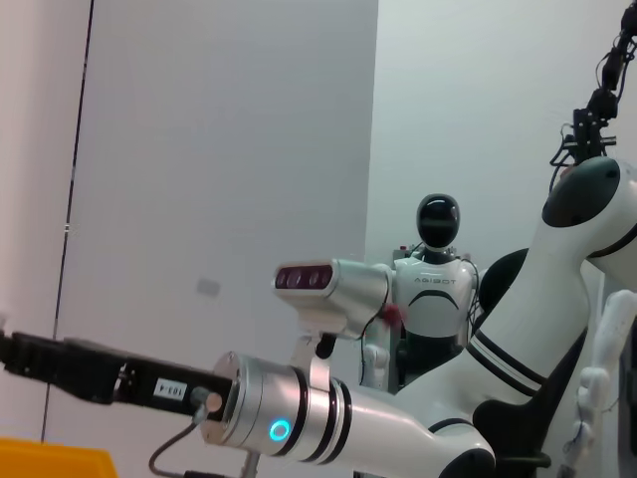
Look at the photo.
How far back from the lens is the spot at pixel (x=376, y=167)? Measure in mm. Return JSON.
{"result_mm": 2633}
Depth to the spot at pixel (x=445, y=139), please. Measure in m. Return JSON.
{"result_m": 2.60}
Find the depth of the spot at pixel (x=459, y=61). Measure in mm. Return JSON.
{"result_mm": 2605}
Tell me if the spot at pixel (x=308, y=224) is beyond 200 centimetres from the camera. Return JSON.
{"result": false}
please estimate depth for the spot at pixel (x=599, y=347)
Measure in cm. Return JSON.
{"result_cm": 222}
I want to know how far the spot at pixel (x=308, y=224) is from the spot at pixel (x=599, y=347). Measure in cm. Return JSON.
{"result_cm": 183}
